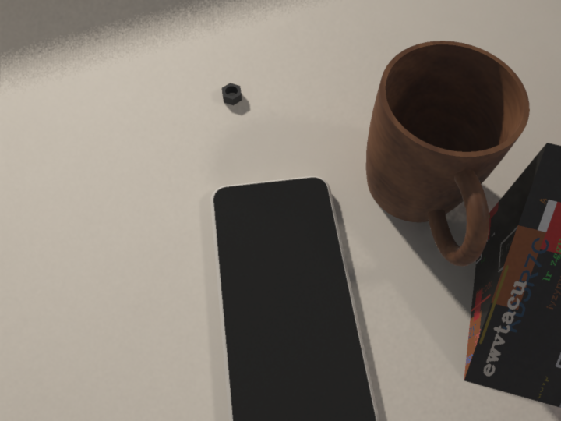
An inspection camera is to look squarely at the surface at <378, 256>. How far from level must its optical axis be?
90 degrees

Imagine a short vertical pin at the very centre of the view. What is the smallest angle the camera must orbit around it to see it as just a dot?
28 degrees

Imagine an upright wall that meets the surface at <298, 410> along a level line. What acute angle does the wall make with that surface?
90 degrees

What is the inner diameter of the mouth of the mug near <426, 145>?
68 millimetres

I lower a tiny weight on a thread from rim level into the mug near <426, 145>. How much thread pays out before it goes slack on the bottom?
79 millimetres

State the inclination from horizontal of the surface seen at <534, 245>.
42 degrees

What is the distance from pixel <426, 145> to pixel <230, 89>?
163 millimetres

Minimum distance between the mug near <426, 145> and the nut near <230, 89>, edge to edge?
96 millimetres

